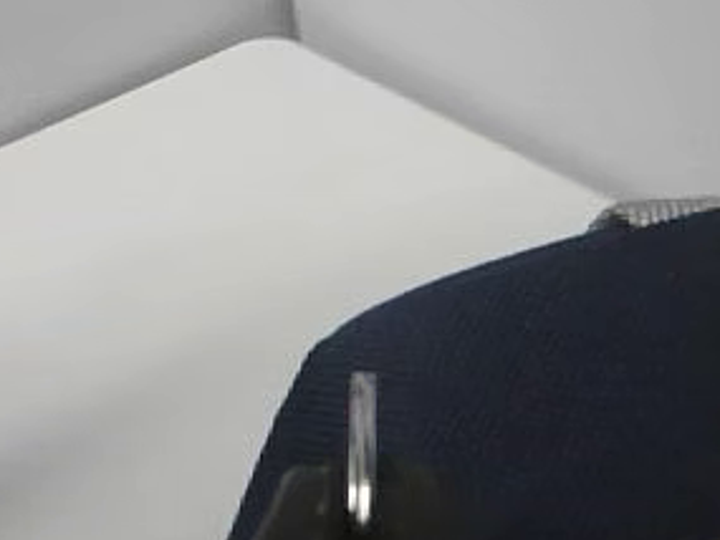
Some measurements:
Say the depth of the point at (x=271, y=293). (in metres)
0.615 metres
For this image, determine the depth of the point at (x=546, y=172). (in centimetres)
66.8 centimetres
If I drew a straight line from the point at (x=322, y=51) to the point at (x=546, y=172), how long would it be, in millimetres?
251 millimetres
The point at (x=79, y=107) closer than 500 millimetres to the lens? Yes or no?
No
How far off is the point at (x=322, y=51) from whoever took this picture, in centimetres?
86.1 centimetres
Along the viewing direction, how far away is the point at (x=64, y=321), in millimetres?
619 millimetres
